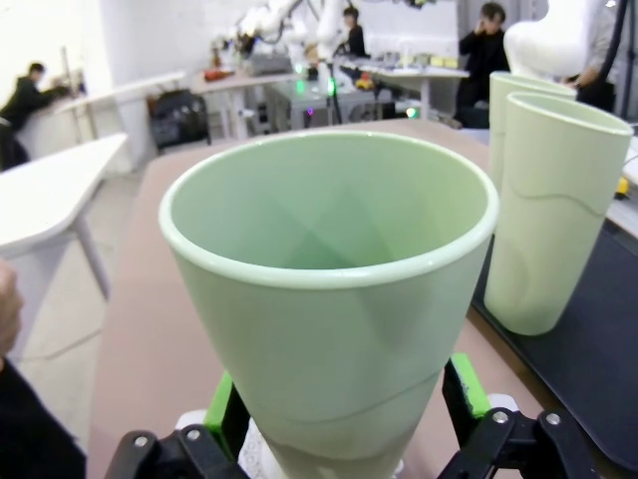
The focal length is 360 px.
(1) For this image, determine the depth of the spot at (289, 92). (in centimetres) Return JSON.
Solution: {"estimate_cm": 207.1}
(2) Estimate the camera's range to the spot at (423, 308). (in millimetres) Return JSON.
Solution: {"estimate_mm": 65}
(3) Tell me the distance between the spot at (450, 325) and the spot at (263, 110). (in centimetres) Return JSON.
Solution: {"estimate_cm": 354.7}
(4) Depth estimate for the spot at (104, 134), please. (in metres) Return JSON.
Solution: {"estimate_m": 2.954}
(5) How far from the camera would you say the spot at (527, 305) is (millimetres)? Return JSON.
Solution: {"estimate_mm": 219}
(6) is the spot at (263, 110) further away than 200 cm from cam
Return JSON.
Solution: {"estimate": true}
